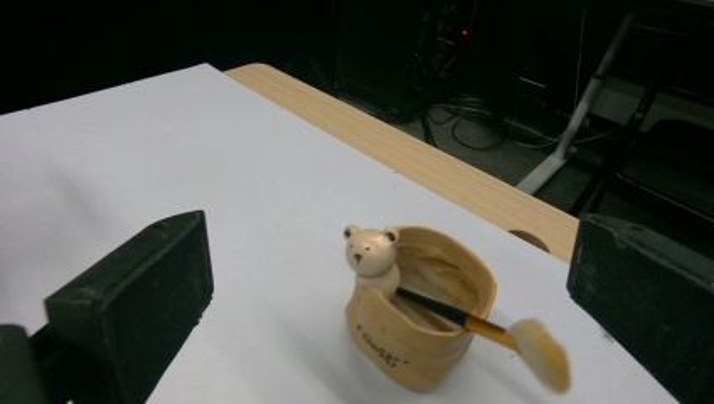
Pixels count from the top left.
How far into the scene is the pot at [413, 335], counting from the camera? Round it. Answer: 19 centimetres
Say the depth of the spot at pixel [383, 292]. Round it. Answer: 20 centimetres
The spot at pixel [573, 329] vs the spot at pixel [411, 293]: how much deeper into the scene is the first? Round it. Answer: 4 centimetres
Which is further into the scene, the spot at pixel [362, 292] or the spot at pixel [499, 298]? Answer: the spot at pixel [499, 298]
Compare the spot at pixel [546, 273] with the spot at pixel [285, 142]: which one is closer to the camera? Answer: the spot at pixel [546, 273]
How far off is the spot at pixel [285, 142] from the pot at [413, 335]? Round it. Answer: 31 centimetres
